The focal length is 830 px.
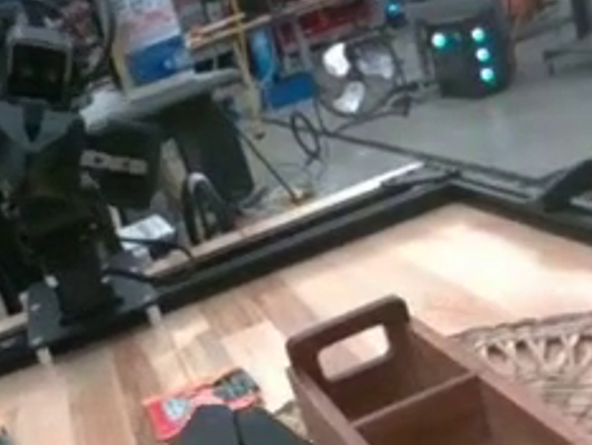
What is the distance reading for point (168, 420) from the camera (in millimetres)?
551

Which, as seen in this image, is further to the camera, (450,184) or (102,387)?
(450,184)

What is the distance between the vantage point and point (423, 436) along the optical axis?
1.282ft

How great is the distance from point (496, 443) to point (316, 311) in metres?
0.281

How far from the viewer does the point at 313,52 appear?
461.3 cm

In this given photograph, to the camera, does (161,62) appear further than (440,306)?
Yes

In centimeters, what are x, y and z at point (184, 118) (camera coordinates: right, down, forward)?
(-16.5, -15.0, 120.4)

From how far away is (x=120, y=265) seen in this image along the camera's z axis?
31.92 inches

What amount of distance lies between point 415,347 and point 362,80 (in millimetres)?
4251

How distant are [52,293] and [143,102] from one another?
0.407 meters

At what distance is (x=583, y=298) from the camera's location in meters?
0.569

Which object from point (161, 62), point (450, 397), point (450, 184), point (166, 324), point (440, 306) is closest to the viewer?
point (450, 397)

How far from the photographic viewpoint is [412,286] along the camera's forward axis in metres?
0.664

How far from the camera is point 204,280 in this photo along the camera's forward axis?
0.775m

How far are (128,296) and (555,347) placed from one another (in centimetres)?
39.6

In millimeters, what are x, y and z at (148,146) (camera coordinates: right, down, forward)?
(-109, -56, 605)

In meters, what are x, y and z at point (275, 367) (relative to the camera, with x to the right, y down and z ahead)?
(-0.016, 0.104, 0.590)

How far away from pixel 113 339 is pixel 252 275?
14.6 cm

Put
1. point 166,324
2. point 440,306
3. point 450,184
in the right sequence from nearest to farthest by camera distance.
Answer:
1. point 440,306
2. point 166,324
3. point 450,184

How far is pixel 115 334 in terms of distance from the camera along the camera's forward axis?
73.7cm

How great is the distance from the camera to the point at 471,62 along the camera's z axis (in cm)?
460.6

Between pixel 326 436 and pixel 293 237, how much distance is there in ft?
1.369
